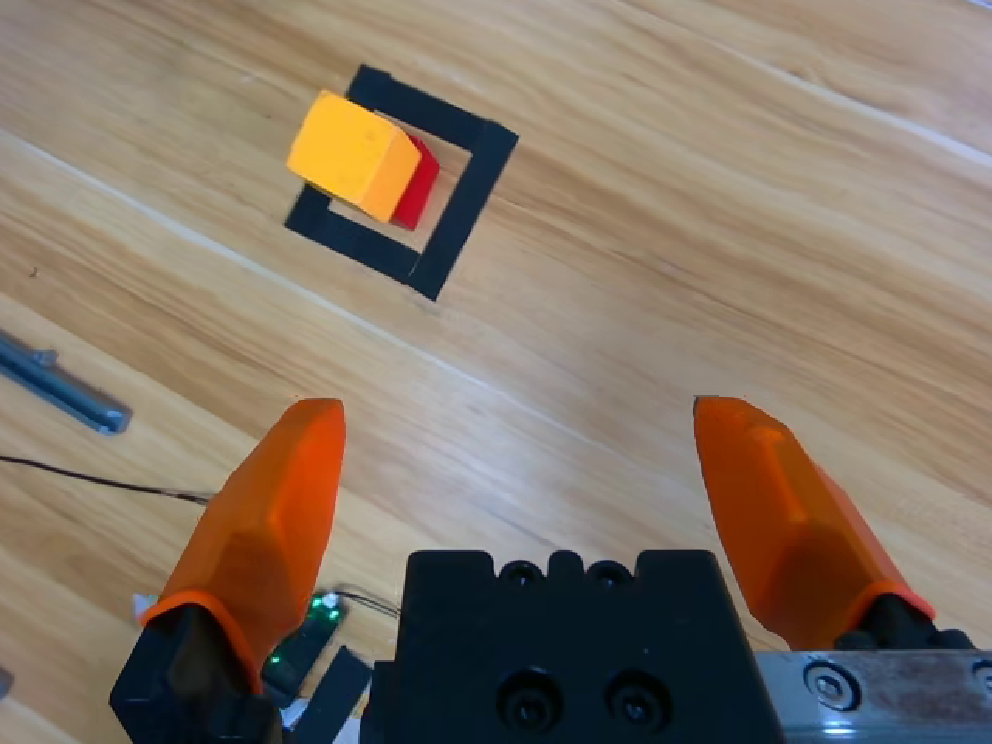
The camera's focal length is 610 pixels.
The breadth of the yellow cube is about 0.053 m.
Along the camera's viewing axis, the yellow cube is 0.264 m out.
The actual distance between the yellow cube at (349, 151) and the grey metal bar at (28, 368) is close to 0.256 m.
